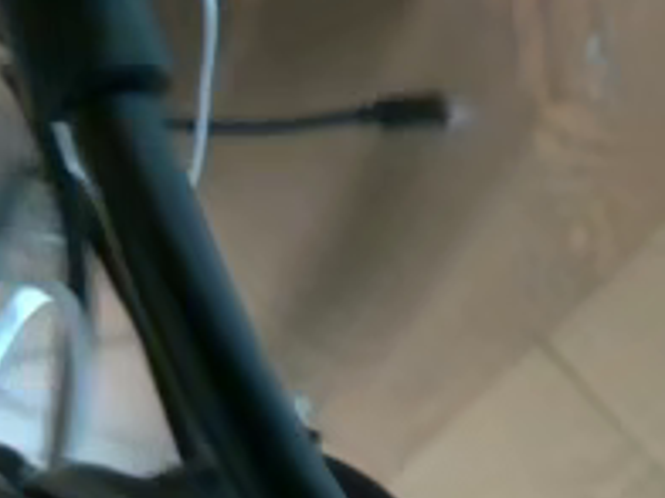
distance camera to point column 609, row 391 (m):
0.99
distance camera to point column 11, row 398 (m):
0.42
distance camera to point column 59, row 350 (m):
0.42
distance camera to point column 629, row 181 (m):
0.80
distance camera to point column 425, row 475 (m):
1.02
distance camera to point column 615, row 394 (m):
0.98
